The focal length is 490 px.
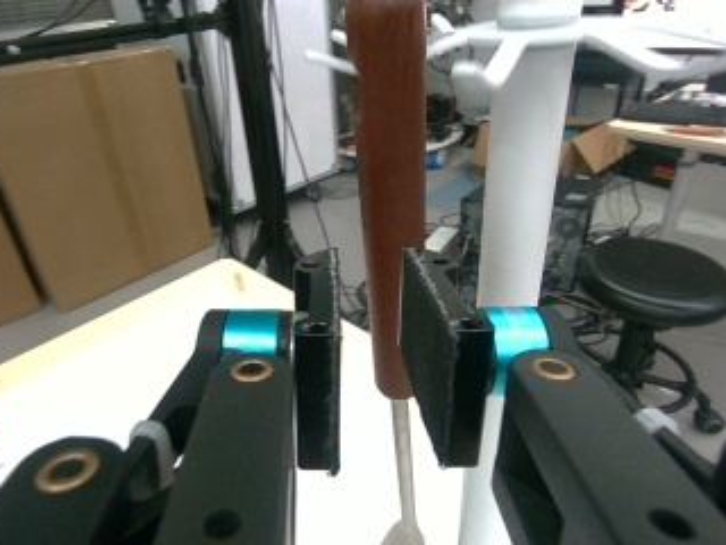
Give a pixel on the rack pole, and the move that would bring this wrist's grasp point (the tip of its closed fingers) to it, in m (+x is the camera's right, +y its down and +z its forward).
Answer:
(525,171), offset (0.045, -0.034, 0.026)

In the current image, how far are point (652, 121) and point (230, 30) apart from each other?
120.0 cm

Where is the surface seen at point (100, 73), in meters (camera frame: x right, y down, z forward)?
(-0.961, -0.729, 1.722)

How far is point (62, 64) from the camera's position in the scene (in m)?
1.635

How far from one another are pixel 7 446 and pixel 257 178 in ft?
3.812

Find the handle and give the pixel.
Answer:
[384,171]

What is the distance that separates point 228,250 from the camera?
5.294 ft

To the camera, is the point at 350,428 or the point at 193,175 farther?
the point at 193,175

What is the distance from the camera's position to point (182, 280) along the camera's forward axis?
844 millimetres

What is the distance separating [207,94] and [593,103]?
88.02 inches

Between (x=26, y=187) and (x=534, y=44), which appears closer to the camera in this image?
(x=534, y=44)

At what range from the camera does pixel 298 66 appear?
2380 millimetres

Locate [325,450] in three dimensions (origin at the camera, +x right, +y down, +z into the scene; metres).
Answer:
(-0.007, 0.031, 0.085)

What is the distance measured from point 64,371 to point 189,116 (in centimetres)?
174.5

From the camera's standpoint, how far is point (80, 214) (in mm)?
1813

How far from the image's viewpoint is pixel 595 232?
2.211m

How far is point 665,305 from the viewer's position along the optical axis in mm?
1063

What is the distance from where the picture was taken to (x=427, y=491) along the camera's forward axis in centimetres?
47.5

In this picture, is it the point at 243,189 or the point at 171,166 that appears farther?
the point at 243,189
